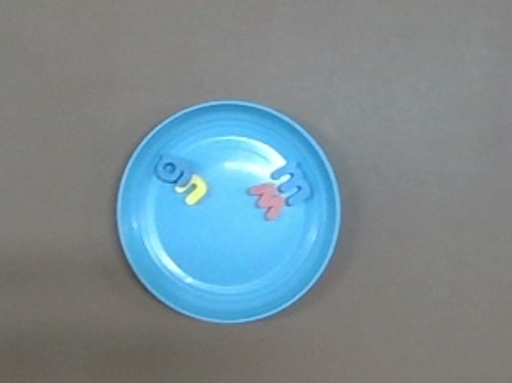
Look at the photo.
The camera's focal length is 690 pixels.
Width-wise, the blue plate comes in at 7.8 in.
